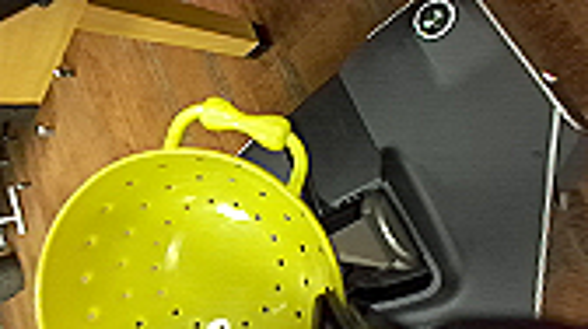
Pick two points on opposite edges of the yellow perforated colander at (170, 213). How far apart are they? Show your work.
Actual span ≈ 9.7 cm
Endpoints: (61, 213), (309, 213)
Span in the image = 309 - 61 = 248 px
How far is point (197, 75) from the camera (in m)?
1.250
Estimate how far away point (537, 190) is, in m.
0.389
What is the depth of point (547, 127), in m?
0.380
